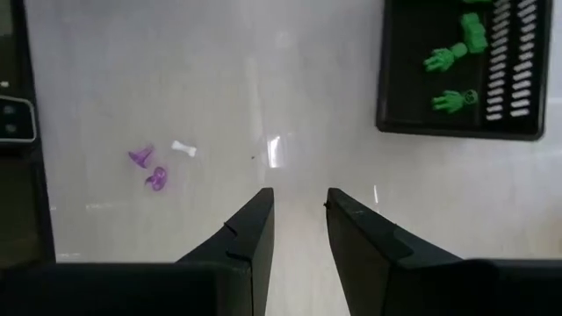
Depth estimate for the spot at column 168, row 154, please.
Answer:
283 millimeters
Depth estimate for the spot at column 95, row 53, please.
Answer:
295 millimeters
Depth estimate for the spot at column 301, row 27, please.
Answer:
269 millimeters
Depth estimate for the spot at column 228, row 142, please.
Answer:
276 millimeters
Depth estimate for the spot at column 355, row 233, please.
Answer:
78 millimeters
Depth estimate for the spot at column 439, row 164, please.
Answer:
252 millimeters
